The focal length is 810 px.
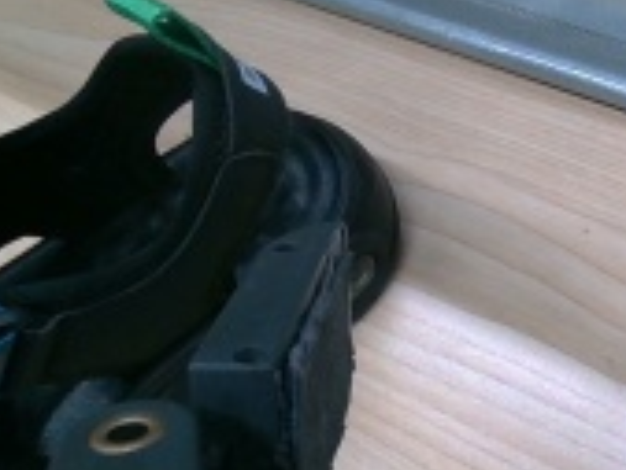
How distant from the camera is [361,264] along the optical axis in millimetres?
221

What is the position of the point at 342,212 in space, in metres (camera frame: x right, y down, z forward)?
(0.009, -0.006, 0.217)

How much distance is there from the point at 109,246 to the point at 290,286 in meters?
0.158

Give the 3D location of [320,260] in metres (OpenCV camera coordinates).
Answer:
(0.001, 0.003, 0.094)

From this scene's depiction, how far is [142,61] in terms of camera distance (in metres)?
0.201

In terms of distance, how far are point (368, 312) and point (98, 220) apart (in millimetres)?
79

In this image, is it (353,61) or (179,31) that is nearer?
(179,31)

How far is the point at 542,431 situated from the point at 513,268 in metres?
0.049

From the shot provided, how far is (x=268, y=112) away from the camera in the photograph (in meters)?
0.189

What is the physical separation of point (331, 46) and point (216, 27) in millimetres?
51

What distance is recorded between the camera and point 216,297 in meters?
0.199

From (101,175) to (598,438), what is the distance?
147 millimetres

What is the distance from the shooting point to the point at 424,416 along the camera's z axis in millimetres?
211

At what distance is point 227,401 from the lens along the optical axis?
7.3 centimetres

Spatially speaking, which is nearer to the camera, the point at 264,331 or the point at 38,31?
the point at 264,331

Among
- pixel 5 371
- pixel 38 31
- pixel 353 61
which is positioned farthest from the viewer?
pixel 38 31

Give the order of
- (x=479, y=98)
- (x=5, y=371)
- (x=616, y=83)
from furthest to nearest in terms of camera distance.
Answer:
(x=479, y=98), (x=616, y=83), (x=5, y=371)

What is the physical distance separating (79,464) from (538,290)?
0.173m

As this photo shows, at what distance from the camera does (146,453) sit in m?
0.068

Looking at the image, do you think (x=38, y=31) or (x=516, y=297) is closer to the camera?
(x=516, y=297)

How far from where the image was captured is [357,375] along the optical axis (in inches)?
8.80

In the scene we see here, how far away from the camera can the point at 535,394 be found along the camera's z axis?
20.5 cm

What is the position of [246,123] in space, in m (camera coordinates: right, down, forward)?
(-0.014, -0.025, 0.183)
